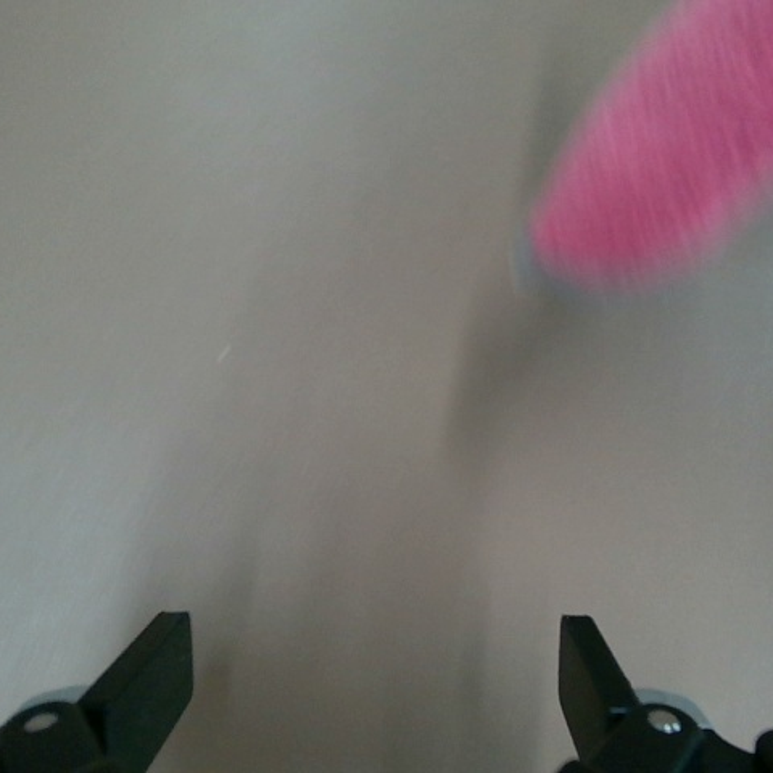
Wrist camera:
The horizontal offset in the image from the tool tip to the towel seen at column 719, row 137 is 10.1 centimeters right.
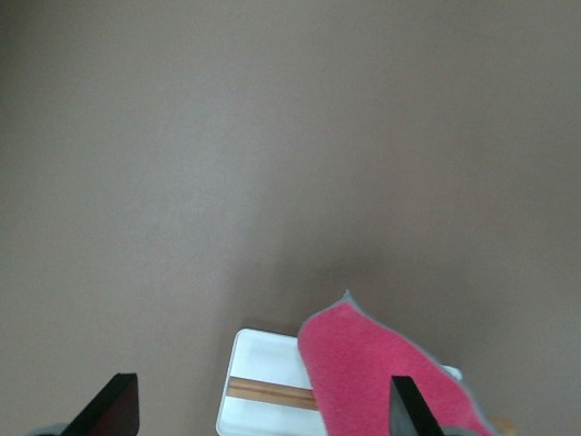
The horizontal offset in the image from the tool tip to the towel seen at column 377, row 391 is 6.9 centimeters right.
